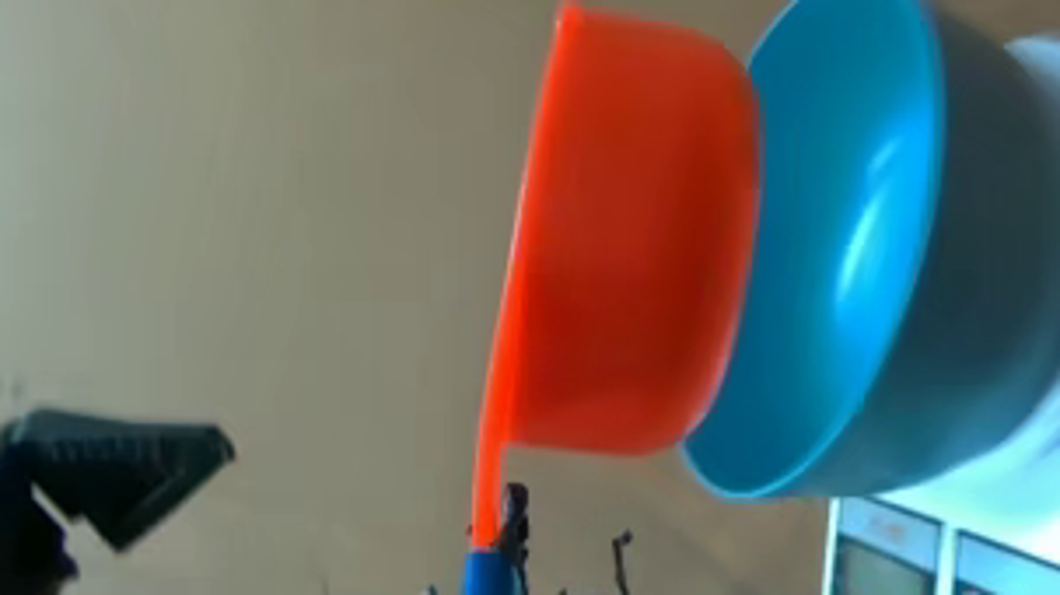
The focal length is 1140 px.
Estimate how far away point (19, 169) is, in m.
1.048
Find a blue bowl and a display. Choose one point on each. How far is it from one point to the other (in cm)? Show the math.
Blue bowl: at (921, 239), depth ≈ 27.2 cm
Display: at (883, 586), depth ≈ 39.6 cm
Difference across the image ≈ 12.3 cm
Depth difference = 39.6 - 27.2 = 12.4 cm
Distance = √(difference across the image² + depth difference²) = √(12.3² + 12.4²) = 17.5 cm
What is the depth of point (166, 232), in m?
1.079
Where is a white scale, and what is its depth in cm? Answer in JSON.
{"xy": [998, 572], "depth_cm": 33.8}
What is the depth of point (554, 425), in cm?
13.1
